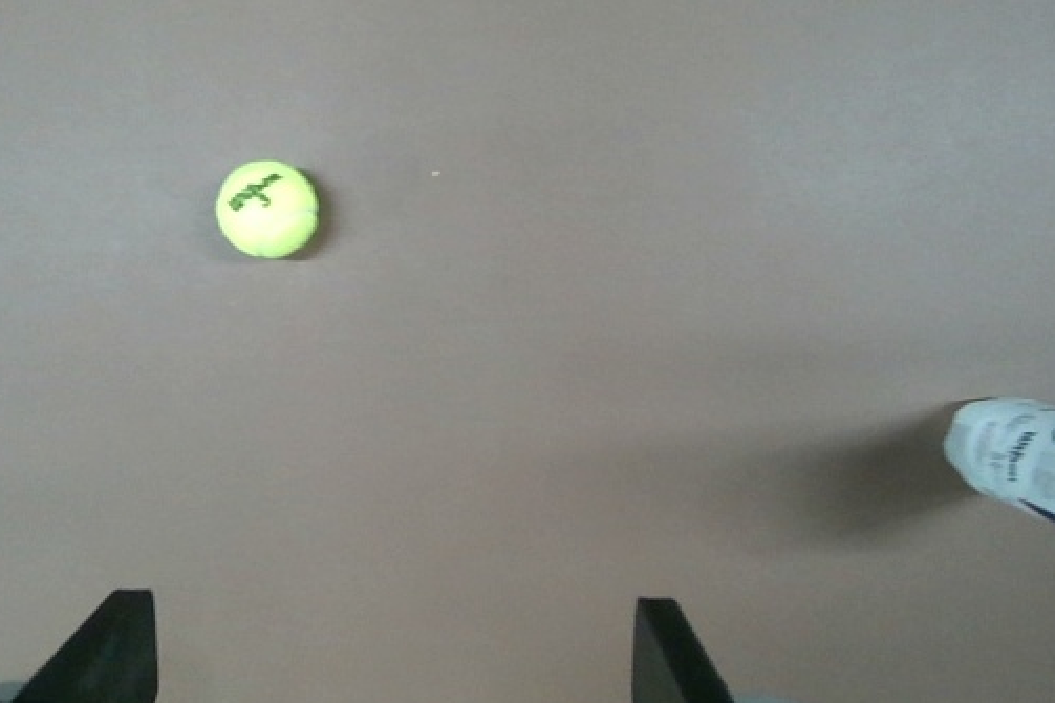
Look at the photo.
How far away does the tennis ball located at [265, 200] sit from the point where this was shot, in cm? 55.3cm or so.
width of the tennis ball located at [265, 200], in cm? Something like 6.9cm.
